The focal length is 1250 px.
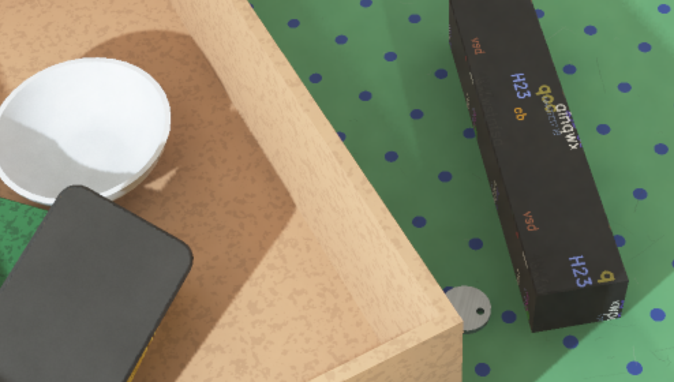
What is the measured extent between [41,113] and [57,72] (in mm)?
24

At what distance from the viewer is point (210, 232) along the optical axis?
65.1cm

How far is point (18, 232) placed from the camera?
2.034ft

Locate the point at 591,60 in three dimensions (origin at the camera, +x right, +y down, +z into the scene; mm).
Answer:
(141, -72, 702)

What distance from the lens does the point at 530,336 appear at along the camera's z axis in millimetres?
607

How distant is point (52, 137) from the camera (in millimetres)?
688

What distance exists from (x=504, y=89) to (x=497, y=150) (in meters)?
0.040

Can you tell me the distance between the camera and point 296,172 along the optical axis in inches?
24.28

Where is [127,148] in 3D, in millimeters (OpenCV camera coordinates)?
(-115, -24, 681)

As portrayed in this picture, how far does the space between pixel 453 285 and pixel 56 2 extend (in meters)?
0.308

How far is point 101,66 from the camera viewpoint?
68.4 cm

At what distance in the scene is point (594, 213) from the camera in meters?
0.601

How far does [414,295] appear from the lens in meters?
0.505
